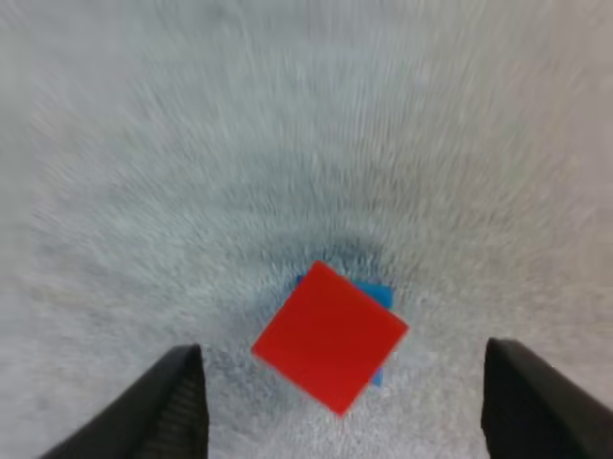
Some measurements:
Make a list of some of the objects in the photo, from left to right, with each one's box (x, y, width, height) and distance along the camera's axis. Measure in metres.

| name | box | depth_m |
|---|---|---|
| red cube | [252, 261, 157, 155] | 0.201 |
| blue cube | [297, 275, 96, 112] | 0.238 |

